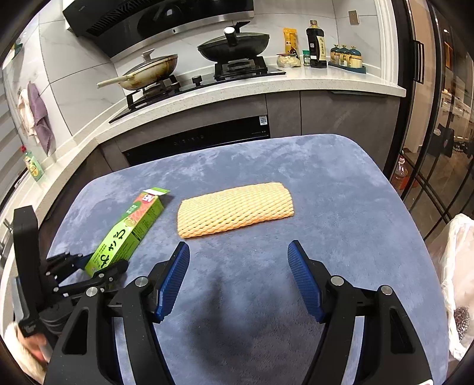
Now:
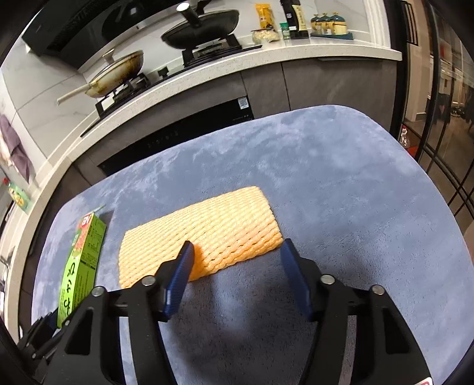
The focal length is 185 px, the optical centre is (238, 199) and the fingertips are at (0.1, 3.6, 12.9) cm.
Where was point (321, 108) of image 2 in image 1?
[325, 136]
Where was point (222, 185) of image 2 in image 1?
[255, 178]
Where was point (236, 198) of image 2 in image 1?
[268, 187]
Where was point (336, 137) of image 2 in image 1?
[332, 157]
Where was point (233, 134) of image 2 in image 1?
[261, 146]
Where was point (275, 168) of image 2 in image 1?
[290, 172]
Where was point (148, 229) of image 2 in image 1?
[203, 199]
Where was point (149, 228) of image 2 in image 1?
[204, 198]
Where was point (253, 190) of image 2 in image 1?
[278, 184]
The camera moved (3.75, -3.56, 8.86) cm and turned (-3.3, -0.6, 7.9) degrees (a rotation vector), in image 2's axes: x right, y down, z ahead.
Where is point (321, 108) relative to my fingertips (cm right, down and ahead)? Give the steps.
Same point in image 1: (325, 136)
Lens distortion: too large to triangulate
Depth by eye ≈ 22.3 cm
Right of the camera ≈ 12.1 cm
Down from the camera ≈ -13.2 cm
From the fingertips = (right, down, depth) − fingertips = (12.1, -13.2, 22.3) − (0.1, 3.6, 12.9) = (12.0, -16.8, 9.4) cm
Between the fingers? no
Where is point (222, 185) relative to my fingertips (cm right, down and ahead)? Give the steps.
Same point in image 1: (255, 178)
Lens distortion: small
With the camera's turn undone = (255, 178) rotated by (3.3, 0.6, -7.9) degrees = (253, 165)
Parallax in x = 253 − 222 = 31 px
Pixels from centre = 253 − 238 = 15 px
Depth = (focal length × move right − pixels from centre × move ahead) / parallax = (185 × 3.75 − 15 × 8.86) / 31 = (693.75 − 132.9) / 31 = 560.85 / 31 = 18.1 cm
Right of the camera = (x − centre x) × depth / focal length = (222 − 238) × 18.1 / 185 = -1.6 cm
Down from the camera = (y − centre y) × depth / focal length = (185 − 199) × 18.1 / 185 = -1.4 cm
From the fingertips = (right, down, depth) − fingertips = (-1.6, -1.4, 18.1) − (0.1, 3.6, 12.9) = (-1.7, -5.0, 5.2) cm
Between the fingers? no
